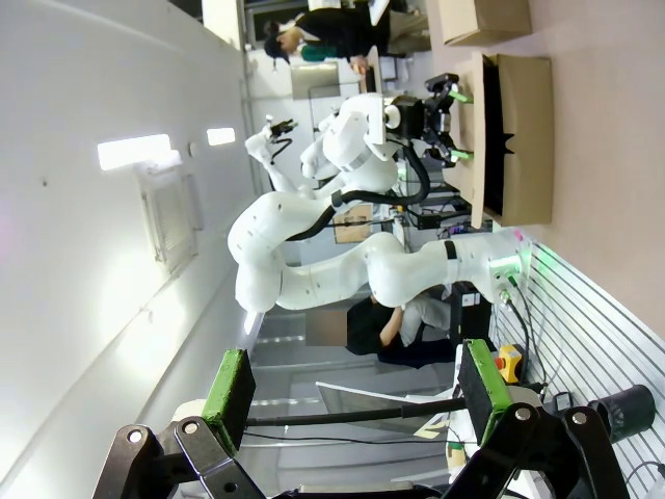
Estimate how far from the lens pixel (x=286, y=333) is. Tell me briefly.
The photo places pixel (x=286, y=333) at a depth of 4.87 meters.
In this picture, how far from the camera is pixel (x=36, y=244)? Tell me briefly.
The range from the camera to pixel (x=36, y=244) is 1.47 meters.
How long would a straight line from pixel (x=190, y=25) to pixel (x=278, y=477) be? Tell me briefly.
Going straight from pixel (x=190, y=25) to pixel (x=278, y=477) covers 5.15 meters.
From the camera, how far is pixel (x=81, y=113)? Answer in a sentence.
Seen from the camera, pixel (x=81, y=113) lies at a depth of 1.80 meters.
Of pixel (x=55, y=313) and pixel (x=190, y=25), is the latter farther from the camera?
yes
